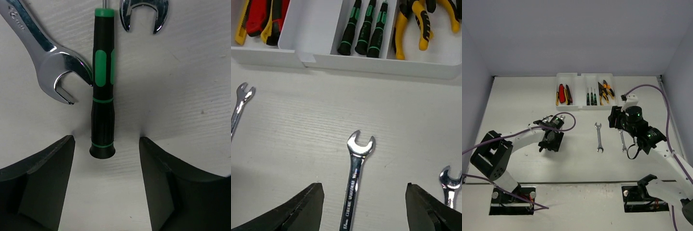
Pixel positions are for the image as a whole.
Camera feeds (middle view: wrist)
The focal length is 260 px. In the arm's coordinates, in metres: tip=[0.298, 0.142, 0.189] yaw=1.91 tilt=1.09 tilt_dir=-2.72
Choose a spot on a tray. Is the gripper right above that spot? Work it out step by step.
Tray: pixel (379, 63)
Where the gripper would land: (388, 202)
Gap right in the picture ≈ -0.007 m
Gap up in the picture ≈ 0.185 m
Picture right, in the arm's axes = (cos(yaw), sin(yaw)) = (cos(1.91), sin(1.91)) = (-0.333, 0.943)
Picture up, in the arm's axes = (-sin(yaw), cos(yaw)) = (-0.943, -0.333)
Move = gap right × picture right + gap up × picture up = -0.007 × (-0.333, 0.943) + 0.185 × (-0.943, -0.333) = (-0.172, -0.068) m
Goal = tip + move = (0.298, 0.142) + (-0.172, -0.068) = (0.126, 0.074) m
Length of the move = √((-0.172)² + (-0.068)²) = 0.185 m
Lined up (within 0.02 m)? 0.185 ≥ 0.02, so no
